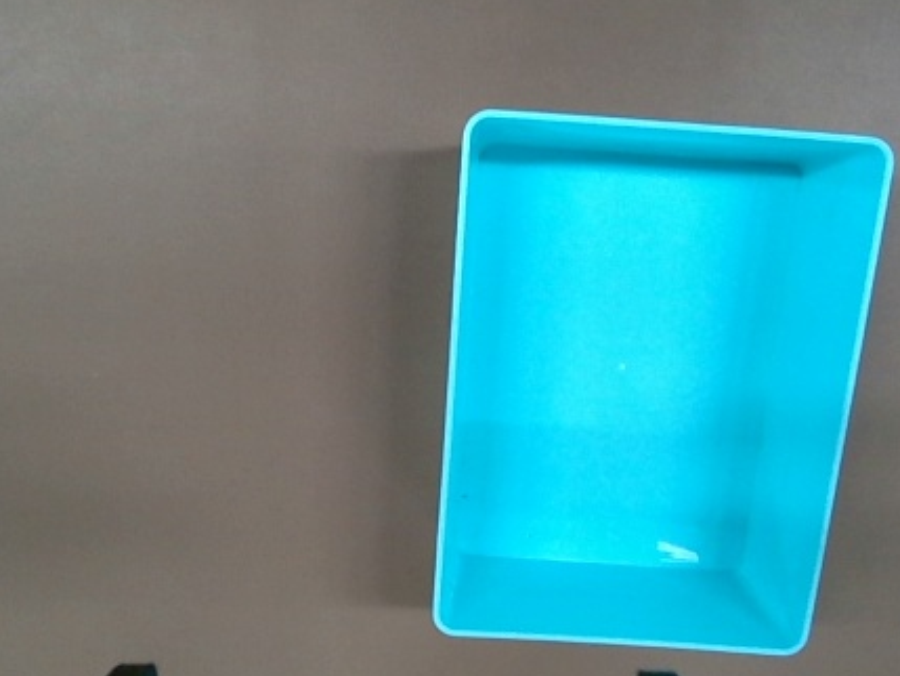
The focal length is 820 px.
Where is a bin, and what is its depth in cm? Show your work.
Position in the image: (622, 368)
Edges: (448, 371), (852, 398)
Size in pixels = sqrt((852 - 448)**2 + (398 - 371)**2) = 405 px
Real size ~ 26.1 cm
Depth = focal length * real size / size in pixels = 820 * 26.1 / 405 = 52.8 cm
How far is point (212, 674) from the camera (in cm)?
63.2
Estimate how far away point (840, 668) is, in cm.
62.3
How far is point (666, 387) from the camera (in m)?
0.577
